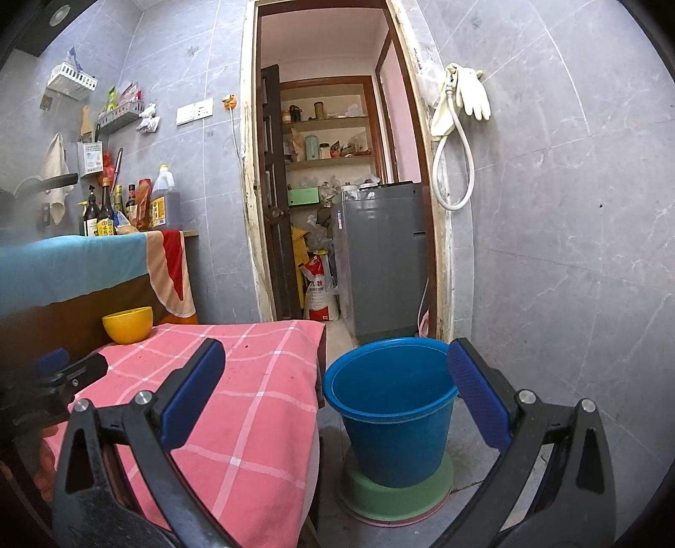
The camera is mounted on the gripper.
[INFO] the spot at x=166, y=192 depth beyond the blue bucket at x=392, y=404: 13.3 cm.
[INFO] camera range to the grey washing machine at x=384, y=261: 131.2 cm.
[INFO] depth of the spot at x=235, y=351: 42.7 cm.
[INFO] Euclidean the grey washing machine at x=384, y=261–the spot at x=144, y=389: 118.8 cm.
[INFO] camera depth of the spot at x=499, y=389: 6.6 cm.
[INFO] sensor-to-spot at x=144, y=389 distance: 27.5 cm.
